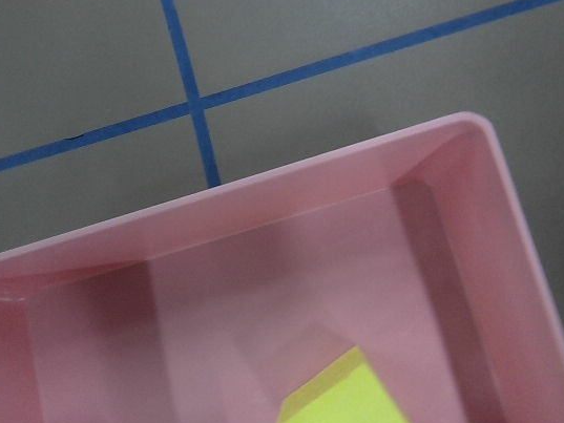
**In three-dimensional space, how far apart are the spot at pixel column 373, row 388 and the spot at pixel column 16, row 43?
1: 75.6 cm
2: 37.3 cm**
2

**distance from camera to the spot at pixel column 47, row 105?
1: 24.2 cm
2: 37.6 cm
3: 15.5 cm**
2

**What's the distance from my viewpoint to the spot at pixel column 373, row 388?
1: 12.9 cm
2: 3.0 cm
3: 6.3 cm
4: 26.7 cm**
4

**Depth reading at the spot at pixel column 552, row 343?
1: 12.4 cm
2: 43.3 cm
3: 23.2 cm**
3

